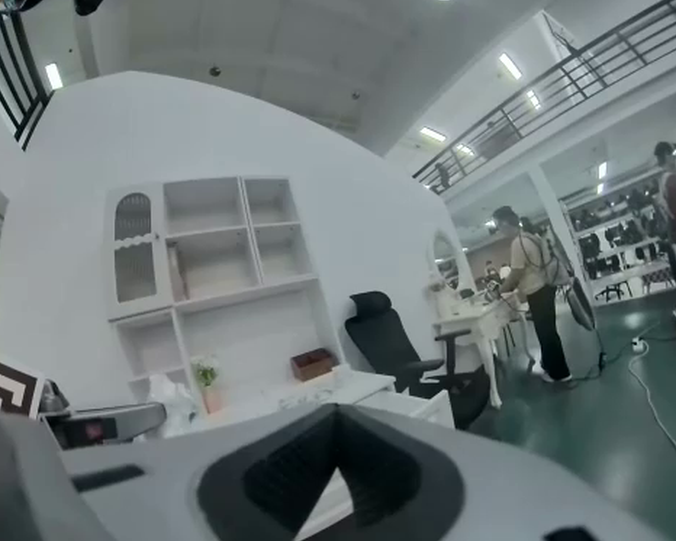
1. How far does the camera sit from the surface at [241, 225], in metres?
Around 1.035 metres.
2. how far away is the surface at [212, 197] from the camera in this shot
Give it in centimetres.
I'd estimate 116.2 centimetres.
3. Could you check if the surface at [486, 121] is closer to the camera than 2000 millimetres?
no
